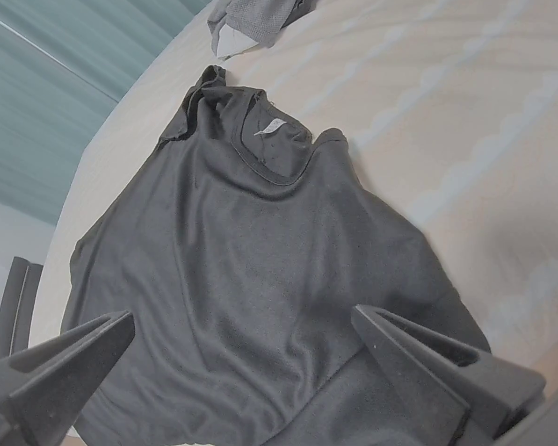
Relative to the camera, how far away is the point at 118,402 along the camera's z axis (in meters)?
0.222

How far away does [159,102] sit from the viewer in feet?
1.703

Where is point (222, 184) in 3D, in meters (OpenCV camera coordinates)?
(-0.059, -0.041, 0.251)

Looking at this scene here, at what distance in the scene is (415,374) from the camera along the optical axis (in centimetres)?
6.3

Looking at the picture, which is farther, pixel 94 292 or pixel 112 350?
pixel 94 292

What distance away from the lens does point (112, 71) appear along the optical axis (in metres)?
1.136

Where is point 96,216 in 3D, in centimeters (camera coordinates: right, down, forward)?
(-43.1, -0.6, 47.7)

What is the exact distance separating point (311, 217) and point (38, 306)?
1039 millimetres

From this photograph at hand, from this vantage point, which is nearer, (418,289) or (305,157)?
(418,289)

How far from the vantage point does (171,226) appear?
0.269m

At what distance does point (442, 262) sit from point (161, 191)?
0.336 metres

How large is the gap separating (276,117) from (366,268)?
178 millimetres

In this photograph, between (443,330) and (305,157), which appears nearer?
(443,330)

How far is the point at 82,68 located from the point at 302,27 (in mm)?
1624

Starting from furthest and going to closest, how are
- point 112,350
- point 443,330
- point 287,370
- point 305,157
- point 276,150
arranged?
point 276,150
point 305,157
point 287,370
point 443,330
point 112,350

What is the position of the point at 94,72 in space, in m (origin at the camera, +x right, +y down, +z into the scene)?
(-1.164, -0.956, 1.078)

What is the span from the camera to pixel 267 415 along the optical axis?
141 millimetres

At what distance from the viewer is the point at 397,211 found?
15.2 centimetres

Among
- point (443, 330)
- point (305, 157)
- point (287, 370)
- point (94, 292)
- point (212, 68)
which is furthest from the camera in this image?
point (94, 292)

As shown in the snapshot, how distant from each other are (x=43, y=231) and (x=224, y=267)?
9.157 ft

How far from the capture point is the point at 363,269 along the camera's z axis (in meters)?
0.143

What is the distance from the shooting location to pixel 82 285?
373 mm

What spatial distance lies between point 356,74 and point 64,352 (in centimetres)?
27.8
